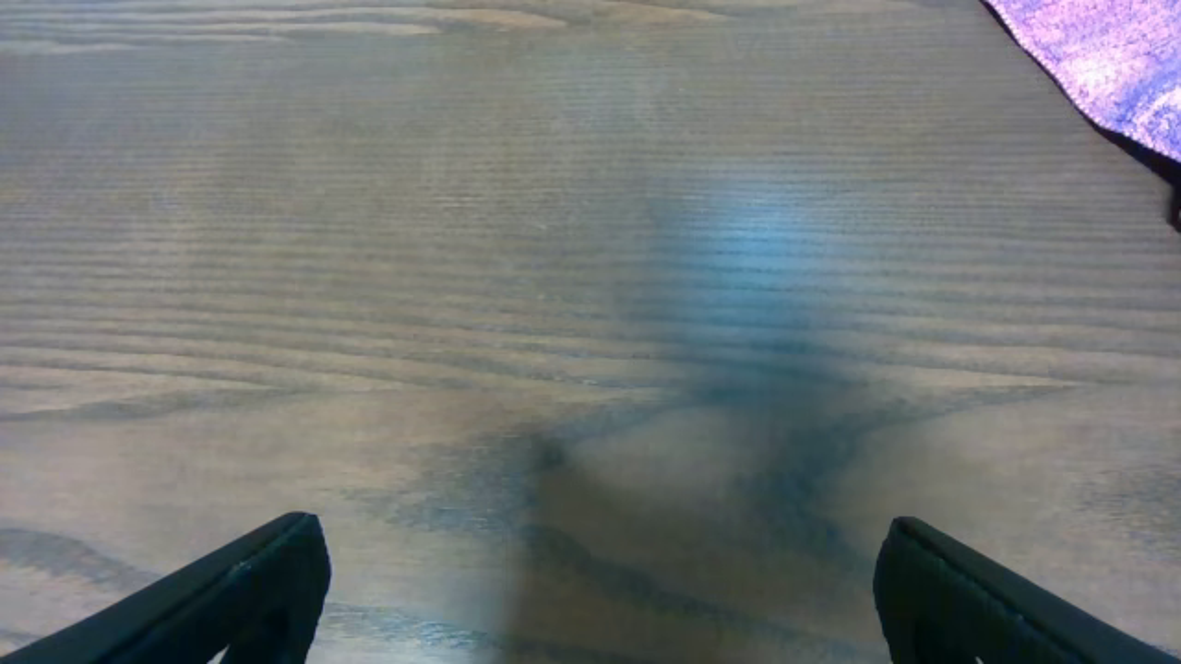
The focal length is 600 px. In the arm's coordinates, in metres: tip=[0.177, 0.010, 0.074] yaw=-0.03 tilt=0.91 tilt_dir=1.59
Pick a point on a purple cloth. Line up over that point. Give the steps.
Purple cloth: at (1104, 43)
Where the gripper would land: (612, 580)
Offset right in the picture ≈ 0.202 m
Offset up in the picture ≈ 0.201 m
Picture right, in the arm's axes = (cos(yaw), sin(yaw)) = (cos(-0.03), sin(-0.03)) = (1.000, -0.030)
Picture up, in the arm's axes = (-sin(yaw), cos(yaw)) = (0.030, 1.000)
Move = offset right × picture right + offset up × picture up = 0.202 × (1.000, -0.030) + 0.201 × (0.030, 1.000) = (0.208, 0.195) m
Target = tip + move = (0.177, 0.010) + (0.208, 0.195) = (0.385, 0.205) m
Distance to move = √(0.208² + 0.195²) = 0.285 m
Lined up already (within 0.02 m)? 0.285 ≥ 0.02, so no
